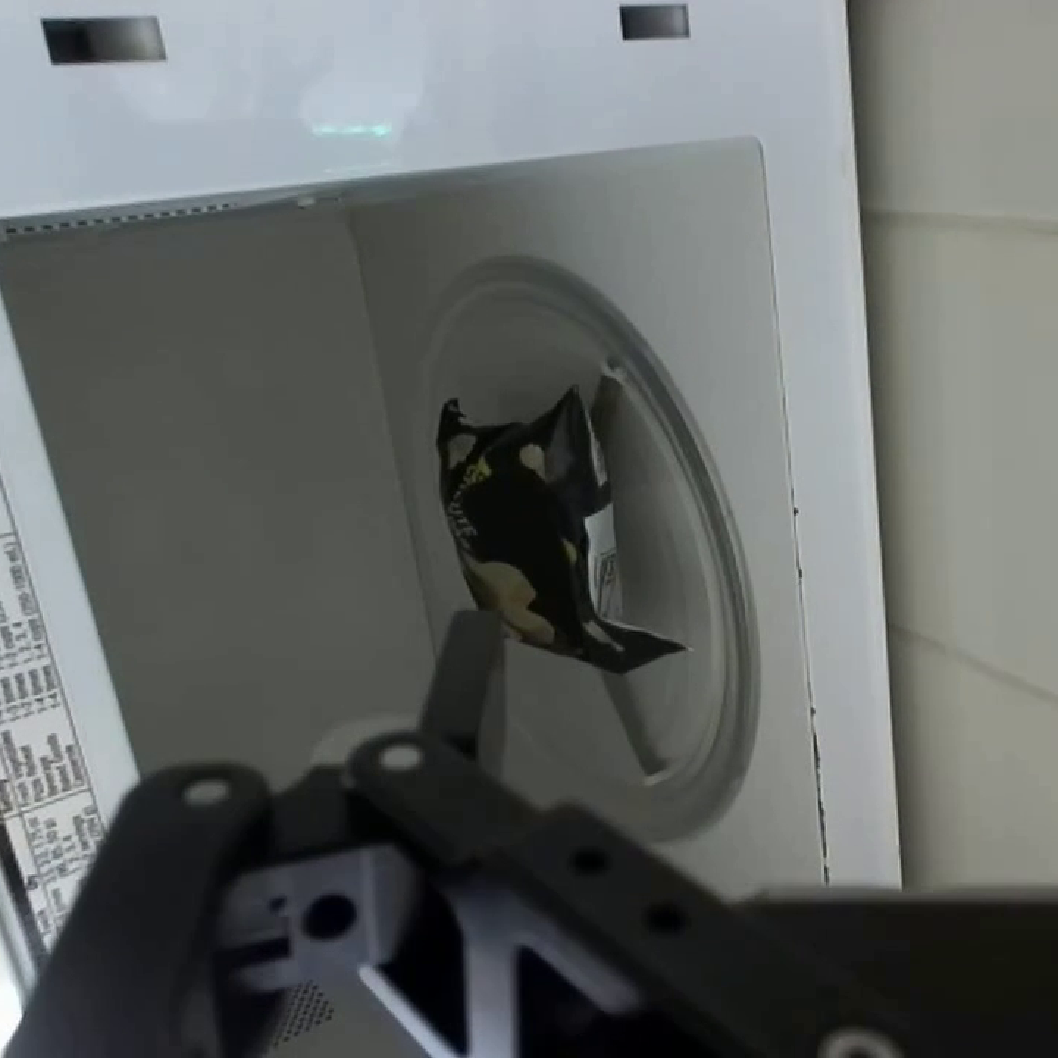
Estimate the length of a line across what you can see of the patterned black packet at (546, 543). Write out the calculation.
Physical span ≈ 11.3 cm
Opposite edges: (496, 423), (597, 666)
Apparent span = √((597 - 496)² + (666 - 423)²) = 263 px
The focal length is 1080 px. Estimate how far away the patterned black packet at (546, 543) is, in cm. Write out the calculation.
Distance from the camera = focal length · physical span / apparent span = 1080 · 11.3 / 263 = 46.4 cm
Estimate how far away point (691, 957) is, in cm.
7.9
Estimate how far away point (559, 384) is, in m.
0.479
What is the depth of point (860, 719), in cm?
40.6
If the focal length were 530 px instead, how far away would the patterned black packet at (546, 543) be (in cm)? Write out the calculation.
Distance from the camera = focal length · physical span / apparent span = 530 · 11.3 / 263 = 22.8 cm
